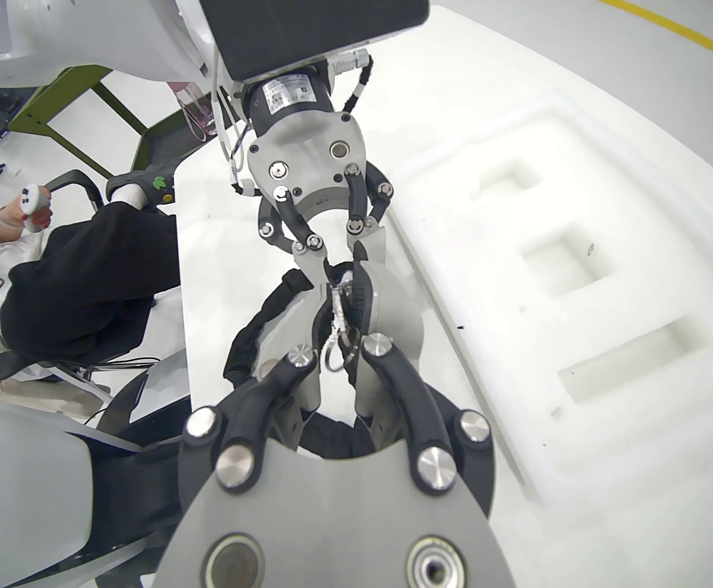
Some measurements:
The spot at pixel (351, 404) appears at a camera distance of 24.9 cm.
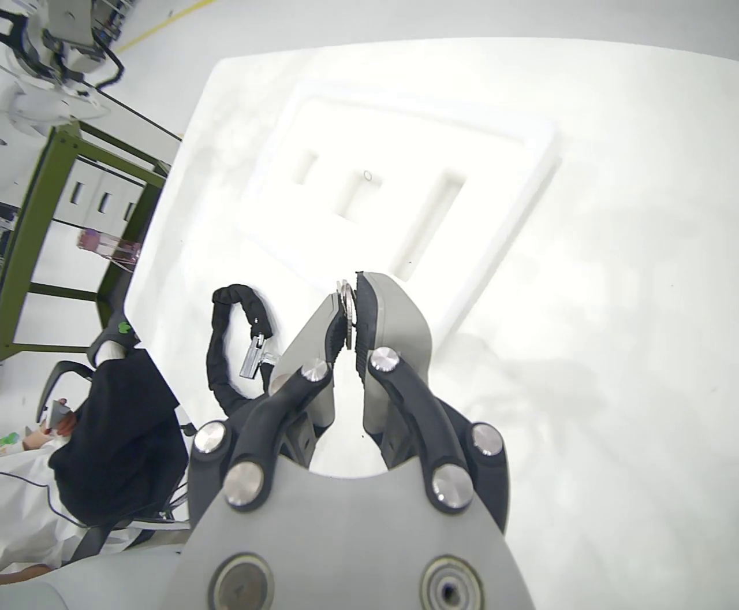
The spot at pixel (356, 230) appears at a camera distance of 26.6 cm.
